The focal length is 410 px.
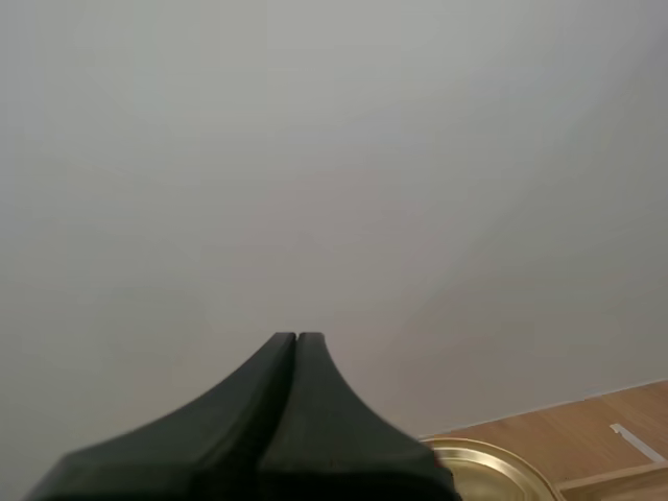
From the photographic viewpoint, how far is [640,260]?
19.90 inches

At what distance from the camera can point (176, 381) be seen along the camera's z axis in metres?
0.497

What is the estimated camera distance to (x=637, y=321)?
516mm

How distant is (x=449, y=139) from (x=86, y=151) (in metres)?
0.414

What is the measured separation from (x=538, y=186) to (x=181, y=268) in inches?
17.25

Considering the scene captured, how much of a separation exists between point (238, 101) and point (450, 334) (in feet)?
1.229

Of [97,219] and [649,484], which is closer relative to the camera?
[649,484]

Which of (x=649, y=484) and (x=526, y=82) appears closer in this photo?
(x=649, y=484)

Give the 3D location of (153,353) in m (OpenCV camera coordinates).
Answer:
(-0.228, 0.128, 0.490)

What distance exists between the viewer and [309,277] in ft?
1.599

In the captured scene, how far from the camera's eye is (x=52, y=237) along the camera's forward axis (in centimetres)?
46.2

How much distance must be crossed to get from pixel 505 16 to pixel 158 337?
55.4 cm

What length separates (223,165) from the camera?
0.463 meters

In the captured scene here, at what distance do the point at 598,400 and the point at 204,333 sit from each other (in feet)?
1.661

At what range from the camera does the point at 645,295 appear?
51.2 cm

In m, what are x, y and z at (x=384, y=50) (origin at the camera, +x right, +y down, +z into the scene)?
(0.049, -0.223, 0.455)

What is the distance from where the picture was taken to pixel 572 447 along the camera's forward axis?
0.445 meters

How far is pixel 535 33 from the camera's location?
46.2cm

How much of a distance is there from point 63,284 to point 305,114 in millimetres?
346

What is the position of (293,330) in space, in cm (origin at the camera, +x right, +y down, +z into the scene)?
(-5.8, 10.1, 49.5)
